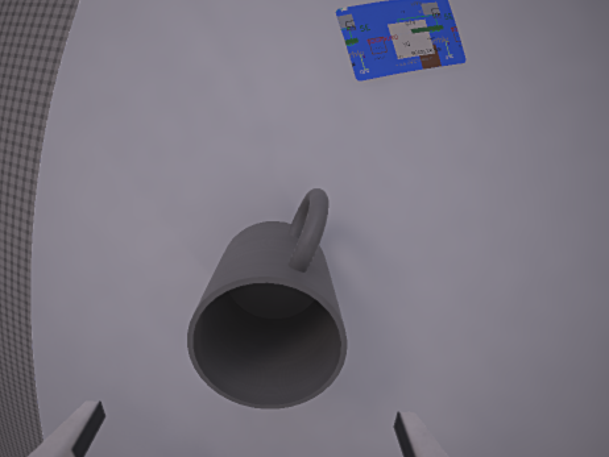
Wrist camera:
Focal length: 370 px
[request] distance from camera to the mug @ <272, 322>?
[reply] 0.268 metres
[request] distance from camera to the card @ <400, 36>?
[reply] 0.225 metres
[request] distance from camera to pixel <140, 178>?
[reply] 0.243 metres
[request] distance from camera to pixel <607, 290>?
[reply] 0.289 metres
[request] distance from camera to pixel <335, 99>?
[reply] 0.236 metres
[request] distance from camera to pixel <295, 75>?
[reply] 0.231 metres
